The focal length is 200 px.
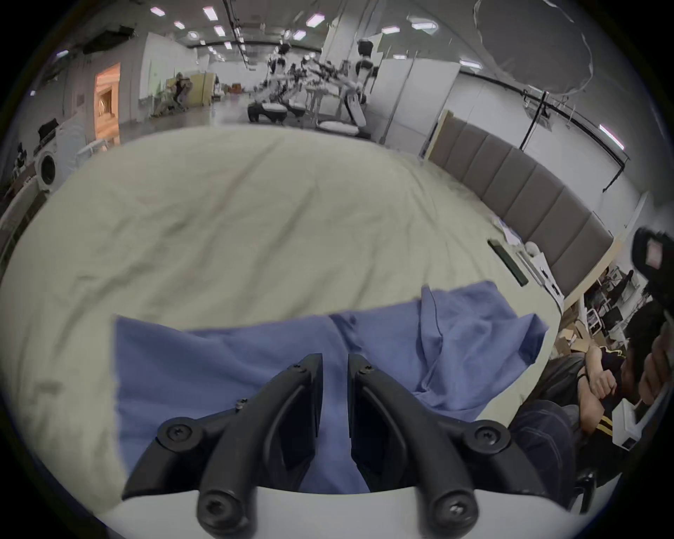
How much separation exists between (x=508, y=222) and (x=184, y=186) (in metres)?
1.160

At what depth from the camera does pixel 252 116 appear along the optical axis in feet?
8.567

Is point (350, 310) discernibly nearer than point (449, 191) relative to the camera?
Yes

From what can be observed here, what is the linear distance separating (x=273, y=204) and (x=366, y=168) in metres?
0.382

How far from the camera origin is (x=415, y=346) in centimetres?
18.7

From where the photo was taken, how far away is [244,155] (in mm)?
414

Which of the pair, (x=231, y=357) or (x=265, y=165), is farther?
(x=265, y=165)

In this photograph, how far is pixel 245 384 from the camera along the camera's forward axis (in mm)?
120

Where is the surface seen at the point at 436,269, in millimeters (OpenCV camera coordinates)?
(161, -1, 301)

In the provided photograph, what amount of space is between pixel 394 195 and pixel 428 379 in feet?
1.365

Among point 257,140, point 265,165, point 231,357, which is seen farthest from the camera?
point 257,140

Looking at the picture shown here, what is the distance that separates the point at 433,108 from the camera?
1.904m

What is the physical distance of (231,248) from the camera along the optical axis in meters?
0.215

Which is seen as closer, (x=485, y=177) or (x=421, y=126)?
(x=485, y=177)

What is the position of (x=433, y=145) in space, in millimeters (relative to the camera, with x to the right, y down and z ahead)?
(619, -808, 1032)

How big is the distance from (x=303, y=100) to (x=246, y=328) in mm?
5669

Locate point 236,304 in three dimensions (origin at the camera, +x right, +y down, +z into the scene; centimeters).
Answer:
(-9.7, 3.3, 17.3)

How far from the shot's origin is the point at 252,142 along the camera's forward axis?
0.506 metres

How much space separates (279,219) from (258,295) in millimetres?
131

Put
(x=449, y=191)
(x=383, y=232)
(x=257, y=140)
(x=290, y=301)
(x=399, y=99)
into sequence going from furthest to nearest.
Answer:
(x=399, y=99), (x=449, y=191), (x=257, y=140), (x=383, y=232), (x=290, y=301)

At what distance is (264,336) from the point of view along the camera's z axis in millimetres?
152

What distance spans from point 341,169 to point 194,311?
1.551 feet

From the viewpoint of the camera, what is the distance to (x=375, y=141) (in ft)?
10.577
